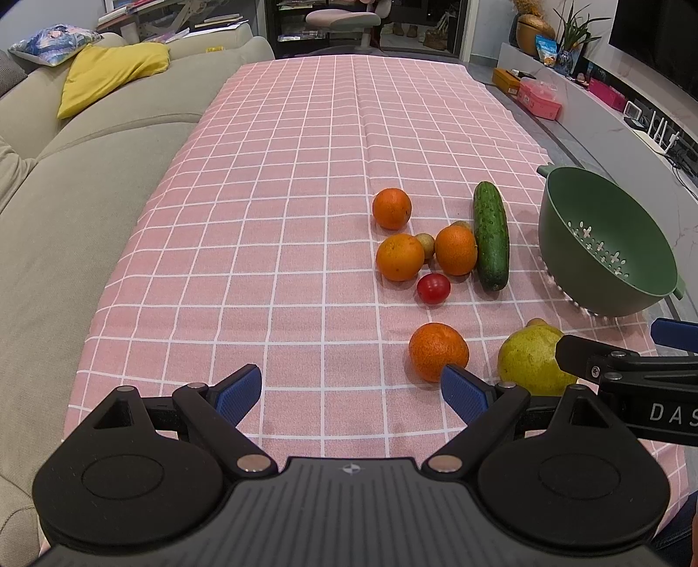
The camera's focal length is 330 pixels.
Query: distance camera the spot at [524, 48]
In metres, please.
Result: 1.670 m.
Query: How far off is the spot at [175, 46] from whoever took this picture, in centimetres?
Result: 95.2 cm.
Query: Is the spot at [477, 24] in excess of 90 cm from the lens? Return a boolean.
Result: True
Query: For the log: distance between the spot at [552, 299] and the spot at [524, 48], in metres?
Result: 2.501 m.
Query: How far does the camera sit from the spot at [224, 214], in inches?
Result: 13.9 in.
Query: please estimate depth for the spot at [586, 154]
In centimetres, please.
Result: 133.5 cm.
